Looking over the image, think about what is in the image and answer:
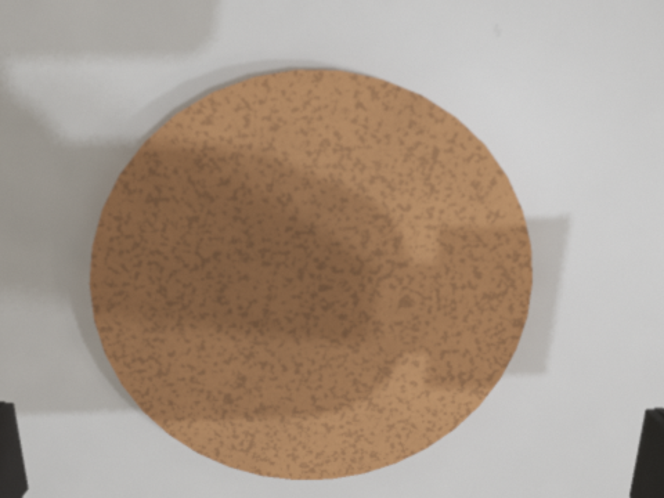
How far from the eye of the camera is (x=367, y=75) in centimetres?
11.1

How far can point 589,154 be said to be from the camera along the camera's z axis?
119mm

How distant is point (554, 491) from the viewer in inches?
5.81

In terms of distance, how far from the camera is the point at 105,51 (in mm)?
106

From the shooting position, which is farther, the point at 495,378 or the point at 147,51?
the point at 495,378

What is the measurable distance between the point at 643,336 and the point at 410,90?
0.08 metres

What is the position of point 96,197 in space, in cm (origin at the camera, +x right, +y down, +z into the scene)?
(-4.9, -1.1, 11.5)

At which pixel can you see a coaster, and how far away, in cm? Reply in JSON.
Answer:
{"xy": [310, 274], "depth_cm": 11.9}

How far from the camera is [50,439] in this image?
0.13 m

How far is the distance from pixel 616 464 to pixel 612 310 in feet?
0.15

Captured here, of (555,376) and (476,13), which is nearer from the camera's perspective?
(476,13)

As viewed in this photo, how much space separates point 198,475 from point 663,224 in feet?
0.41

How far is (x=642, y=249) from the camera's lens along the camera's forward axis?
5.01 inches

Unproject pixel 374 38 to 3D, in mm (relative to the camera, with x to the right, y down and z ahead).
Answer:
(8, -41, 109)

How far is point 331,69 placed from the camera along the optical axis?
0.11m

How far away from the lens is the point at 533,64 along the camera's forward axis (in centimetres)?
11.3

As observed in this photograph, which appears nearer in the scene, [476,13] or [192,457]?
[476,13]
